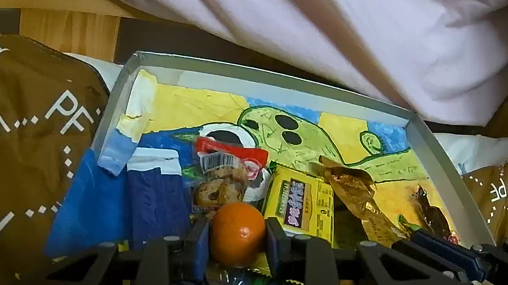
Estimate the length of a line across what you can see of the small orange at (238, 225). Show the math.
Real span: about 3.1 cm
Edge pixels: (235, 268), (240, 202)
Apparent span = sqrt((240 - 235)^2 + (268 - 202)^2) = 66 px
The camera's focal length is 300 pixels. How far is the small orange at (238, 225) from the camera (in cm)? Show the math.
Distance from the camera = focal length * real span / apparent span = 300 * 3.1 / 66 = 14.1 cm
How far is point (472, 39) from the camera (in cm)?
36.1
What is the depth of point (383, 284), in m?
0.07
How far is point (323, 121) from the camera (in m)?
0.32
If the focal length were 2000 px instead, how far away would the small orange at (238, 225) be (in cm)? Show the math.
Distance from the camera = focal length * real span / apparent span = 2000 * 3.1 / 66 = 93.9 cm
